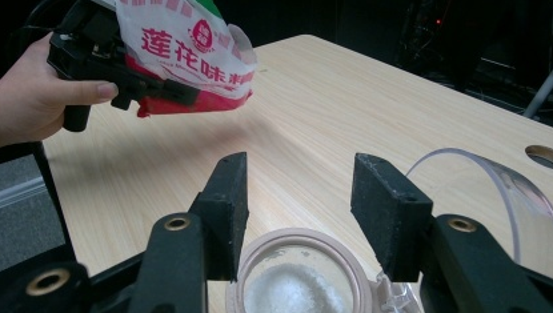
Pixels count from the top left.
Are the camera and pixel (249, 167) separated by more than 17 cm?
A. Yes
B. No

A. Yes

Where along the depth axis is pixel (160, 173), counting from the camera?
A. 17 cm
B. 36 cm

B. 36 cm

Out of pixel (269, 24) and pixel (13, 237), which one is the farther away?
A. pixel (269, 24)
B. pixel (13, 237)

A. pixel (269, 24)

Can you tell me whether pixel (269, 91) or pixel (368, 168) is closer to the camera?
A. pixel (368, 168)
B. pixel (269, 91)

A. pixel (368, 168)

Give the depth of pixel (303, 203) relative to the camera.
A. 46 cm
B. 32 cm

B. 32 cm

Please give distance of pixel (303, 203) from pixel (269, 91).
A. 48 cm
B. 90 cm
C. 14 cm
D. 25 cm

D. 25 cm

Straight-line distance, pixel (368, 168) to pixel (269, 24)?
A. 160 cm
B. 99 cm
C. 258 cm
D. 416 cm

A. 160 cm

